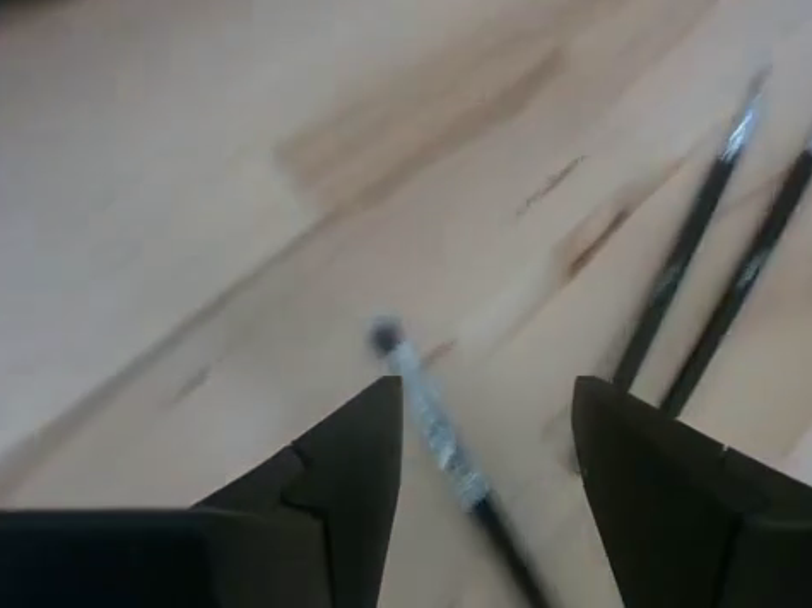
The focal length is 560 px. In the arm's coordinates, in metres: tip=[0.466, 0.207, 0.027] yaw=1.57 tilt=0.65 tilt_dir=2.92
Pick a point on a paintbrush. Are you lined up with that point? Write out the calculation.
Paintbrush: at (443, 441)
Going straight down, the gripper lands at: (469, 416)
Error right in the image ~ -0.007 m
Error up in the image ~ -0.006 m
Image right, in the arm's axes = (cos(yaw), sin(yaw)) = (cos(1.57), sin(1.57)) = (0.001, 1.000)
Image up, in the arm's axes = (-sin(yaw), cos(yaw)) = (-1.000, 0.001)
Move = error right * image right + error up * image up = -0.007 * (0.001, 1.000) + (-0.006) * (-1.000, 0.001) = (0.006, -0.007) m
New position = tip + move = (0.466, 0.207) + (0.006, -0.007) = (0.472, 0.200) m
Distance to move = sqrt(0.006**2 + (-0.007)**2) = 0.009 m
Lined up (within 0.02 m)? 0.009 < 0.02, so yes
